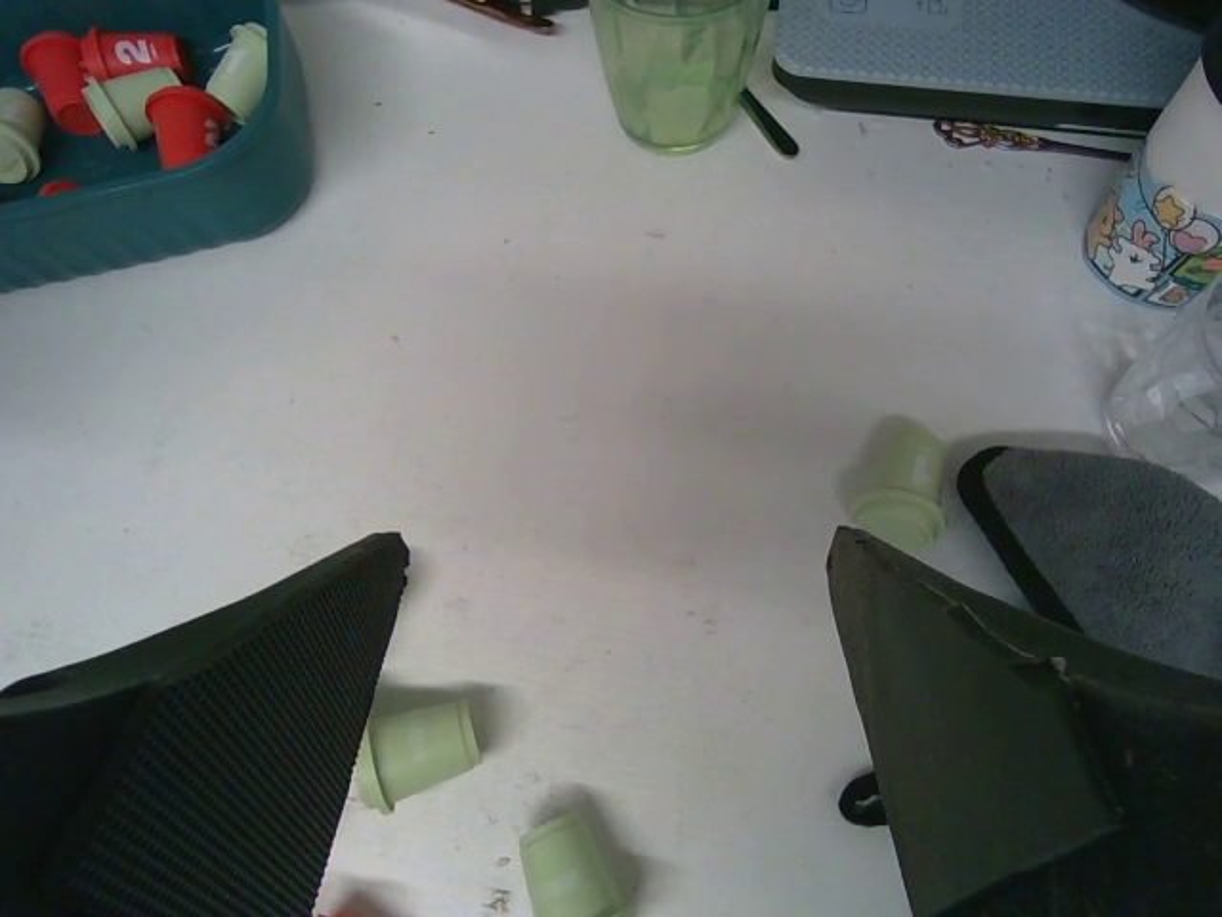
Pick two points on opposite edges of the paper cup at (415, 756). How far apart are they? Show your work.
True size ≈ 2.8 cm
Edges: (405, 713), (423, 790)
Size in the image = √((423 - 405)² + (790 - 713)²) = 79 px
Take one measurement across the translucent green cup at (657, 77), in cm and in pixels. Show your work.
True size ≈ 6.5 cm
Edges: (606, 77), (745, 77)
Size in the image = 745 - 606 = 139 px
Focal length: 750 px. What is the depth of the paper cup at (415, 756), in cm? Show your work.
Distance from the camera = focal length × true size / size in the image = 750 × 2.8 / 79 = 26.6 cm
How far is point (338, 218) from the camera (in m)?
0.380
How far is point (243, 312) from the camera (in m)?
0.364
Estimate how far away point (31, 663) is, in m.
0.310
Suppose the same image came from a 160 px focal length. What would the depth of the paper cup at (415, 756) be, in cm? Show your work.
Distance from the camera = focal length × true size / size in the image = 160 × 2.8 / 79 = 5.7 cm
